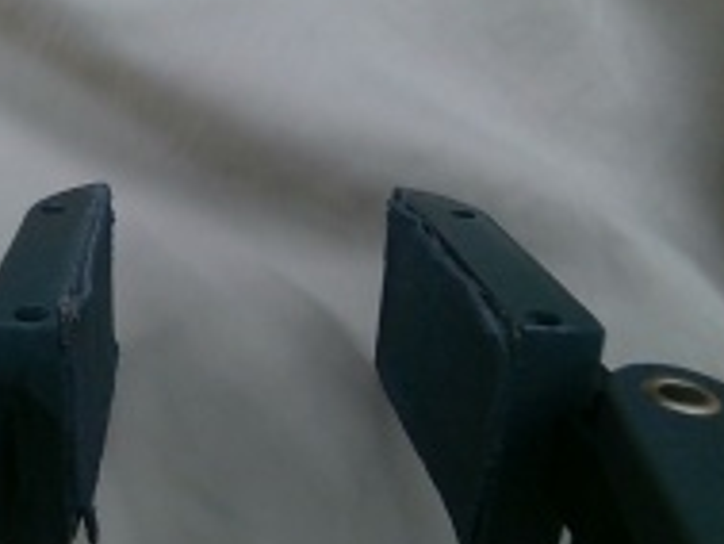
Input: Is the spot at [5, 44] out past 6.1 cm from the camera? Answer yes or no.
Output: Yes.
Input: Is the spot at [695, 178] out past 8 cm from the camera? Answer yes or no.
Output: Yes.
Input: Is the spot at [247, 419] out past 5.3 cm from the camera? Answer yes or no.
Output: Yes.
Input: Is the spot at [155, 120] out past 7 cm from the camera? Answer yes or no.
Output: Yes.
